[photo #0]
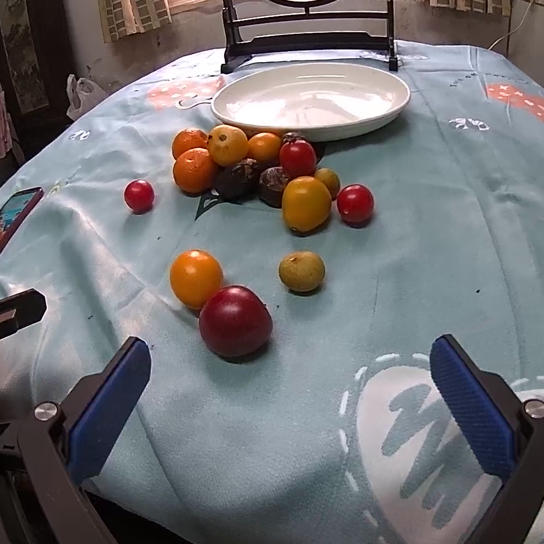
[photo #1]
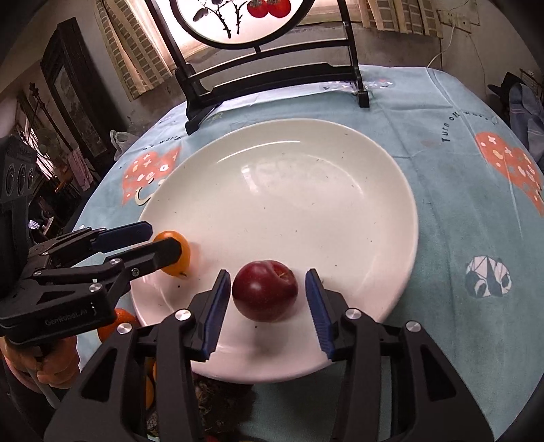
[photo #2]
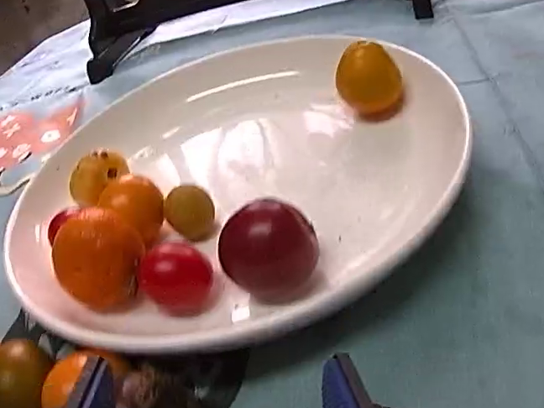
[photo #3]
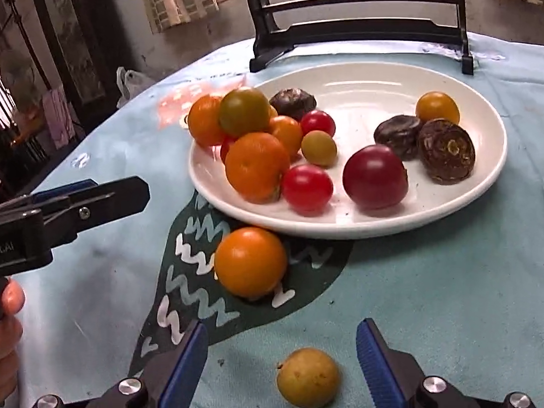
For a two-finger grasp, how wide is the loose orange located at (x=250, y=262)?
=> Best guess: 4cm.
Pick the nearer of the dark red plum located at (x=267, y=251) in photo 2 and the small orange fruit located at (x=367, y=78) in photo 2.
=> The dark red plum, it seems.
